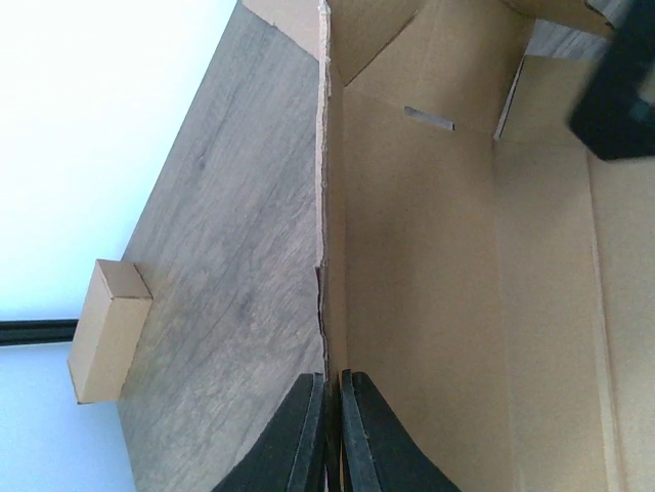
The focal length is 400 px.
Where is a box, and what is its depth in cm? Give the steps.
Pixel: (117, 302)
Endpoints: (87, 402), (129, 263)
Size in pixels = √((129 − 87)² + (402 − 263)²) = 145 px
True size ≈ 20.3 cm
Distance = focal length × true size / size in pixels = 400 × 20.3 / 145 = 56.0 cm
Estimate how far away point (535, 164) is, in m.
0.209
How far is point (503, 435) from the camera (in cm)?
18.9
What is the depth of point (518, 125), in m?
0.214
